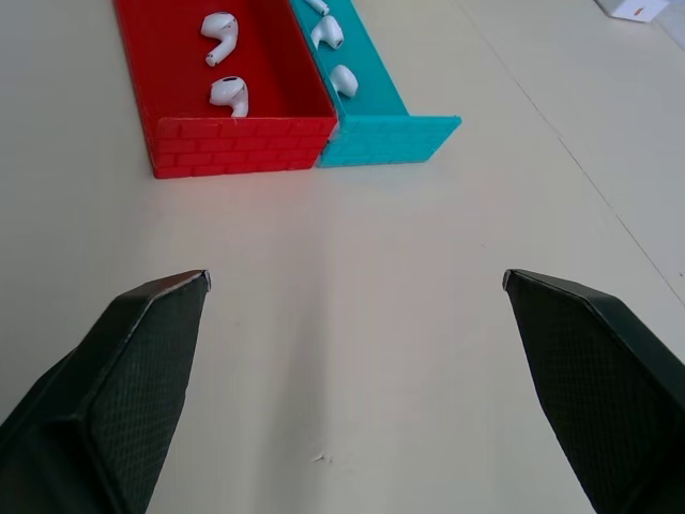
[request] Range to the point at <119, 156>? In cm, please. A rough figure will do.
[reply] The depth is 19 cm.
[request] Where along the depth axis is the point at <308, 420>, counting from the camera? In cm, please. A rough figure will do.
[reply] It's roughly 17 cm from the lens.
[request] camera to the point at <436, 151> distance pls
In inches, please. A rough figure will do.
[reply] It's 11 in away.
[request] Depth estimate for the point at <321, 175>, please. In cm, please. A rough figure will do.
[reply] Around 23 cm.
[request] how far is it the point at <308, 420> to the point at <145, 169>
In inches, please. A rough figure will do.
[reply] I get 5 in.
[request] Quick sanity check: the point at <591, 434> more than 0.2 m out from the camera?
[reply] No
